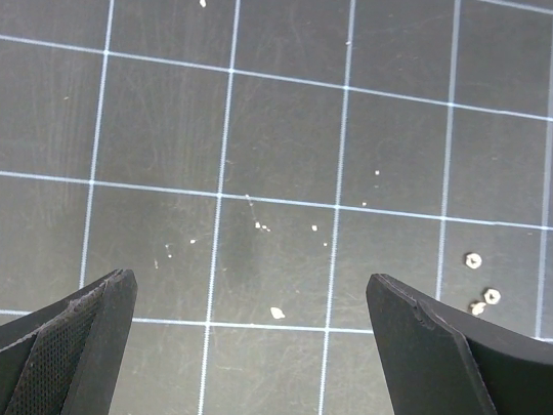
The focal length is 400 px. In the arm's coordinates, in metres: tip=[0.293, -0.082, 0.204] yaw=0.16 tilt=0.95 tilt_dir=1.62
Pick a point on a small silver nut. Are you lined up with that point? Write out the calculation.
Small silver nut: pixel (492, 295)
Where the gripper would land, going straight down: (218, 271)
Error right in the picture ≈ 0.256 m
Error up in the picture ≈ -0.024 m
Picture right, in the arm's axes = (cos(yaw), sin(yaw)) = (cos(0.16), sin(0.16)) = (0.987, 0.159)
Picture up, in the arm's axes = (-sin(yaw), cos(yaw)) = (-0.159, 0.987)
Move = error right * picture right + error up * picture up = 0.256 * (0.987, 0.159) + (-0.024) * (-0.159, 0.987) = (0.256, 0.017) m
New position = tip + move = (0.293, -0.082) + (0.256, 0.017) = (0.549, -0.065) m
Length of the move = sqrt(0.256^2 + 0.017^2) = 0.257 m
Lined up (within 0.02 m)? 0.257 >= 0.02, so no
